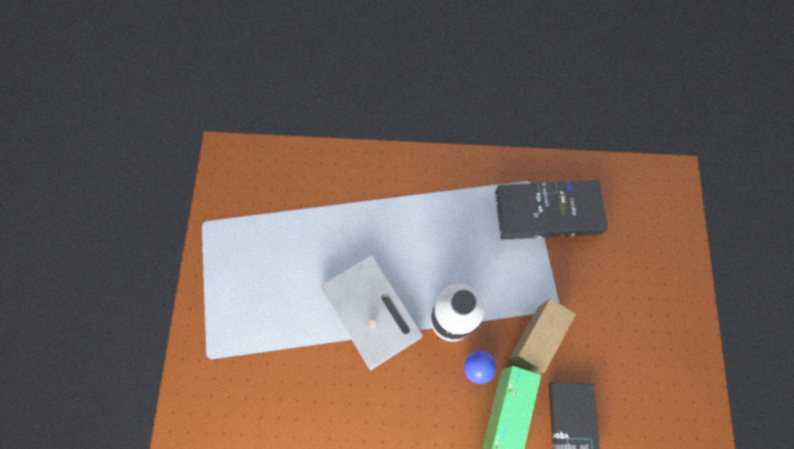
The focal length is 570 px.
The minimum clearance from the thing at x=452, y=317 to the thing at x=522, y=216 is 4 inches.
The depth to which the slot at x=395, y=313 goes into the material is 1 inch.
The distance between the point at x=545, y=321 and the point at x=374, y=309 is 9 inches.
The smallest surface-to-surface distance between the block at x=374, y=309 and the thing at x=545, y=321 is 5 inches.
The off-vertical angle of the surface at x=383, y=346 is 90°.
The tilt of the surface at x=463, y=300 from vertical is 90°.
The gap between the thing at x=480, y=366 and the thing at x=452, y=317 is 1 inch.
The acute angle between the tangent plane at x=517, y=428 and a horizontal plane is 0°.
